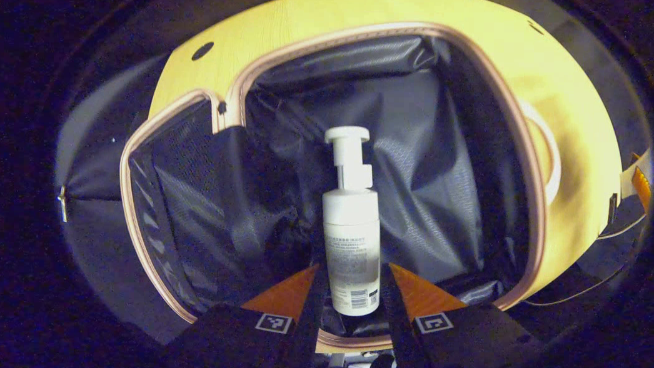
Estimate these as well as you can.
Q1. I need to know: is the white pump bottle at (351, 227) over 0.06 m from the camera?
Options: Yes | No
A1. Yes

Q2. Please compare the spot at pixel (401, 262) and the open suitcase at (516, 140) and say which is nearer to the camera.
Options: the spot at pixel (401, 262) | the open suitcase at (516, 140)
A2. the open suitcase at (516, 140)

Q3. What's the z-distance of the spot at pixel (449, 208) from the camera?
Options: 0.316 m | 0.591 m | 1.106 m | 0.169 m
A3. 0.169 m

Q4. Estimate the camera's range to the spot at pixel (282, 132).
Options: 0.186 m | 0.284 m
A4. 0.186 m

